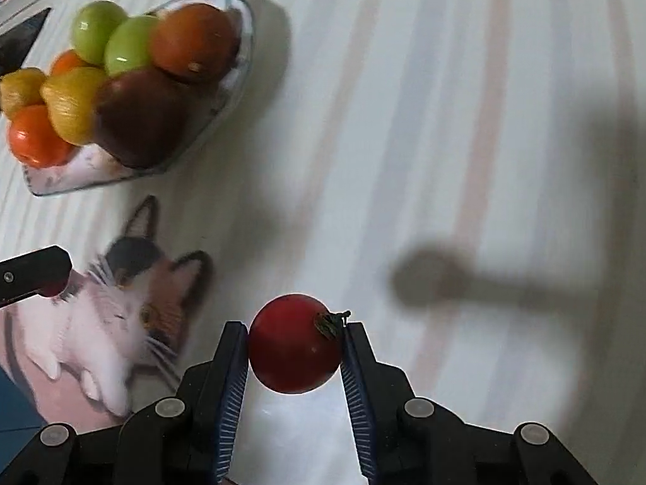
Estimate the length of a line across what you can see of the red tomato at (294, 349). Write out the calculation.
Physical span ≈ 3.3 cm
Edges: (287, 393), (303, 295)
Apparent span = √((303 - 287)² + (393 - 295)²) = 99 px
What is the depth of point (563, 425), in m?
0.138
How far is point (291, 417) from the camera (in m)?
0.195
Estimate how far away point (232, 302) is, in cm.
22.4
